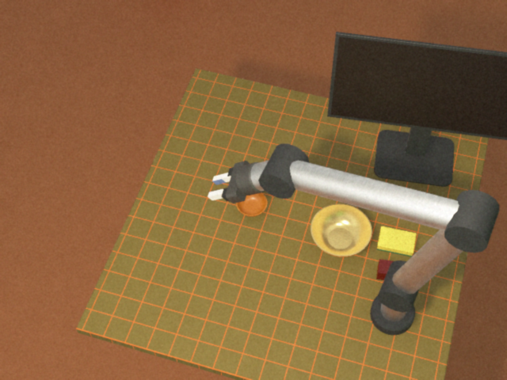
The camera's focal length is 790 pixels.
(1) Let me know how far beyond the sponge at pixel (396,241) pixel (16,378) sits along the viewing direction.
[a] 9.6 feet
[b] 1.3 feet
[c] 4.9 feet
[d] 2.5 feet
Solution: d
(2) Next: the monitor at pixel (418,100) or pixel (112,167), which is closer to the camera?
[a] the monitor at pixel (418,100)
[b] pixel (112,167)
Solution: a
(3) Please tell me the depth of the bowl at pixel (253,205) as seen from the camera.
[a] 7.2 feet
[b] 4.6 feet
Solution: a
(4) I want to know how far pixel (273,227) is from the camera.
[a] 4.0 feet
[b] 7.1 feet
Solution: b
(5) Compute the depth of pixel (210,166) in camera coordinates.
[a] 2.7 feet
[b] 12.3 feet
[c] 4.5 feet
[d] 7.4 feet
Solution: d
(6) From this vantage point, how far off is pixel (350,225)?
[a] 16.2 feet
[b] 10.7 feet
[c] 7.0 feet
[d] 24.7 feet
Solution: c
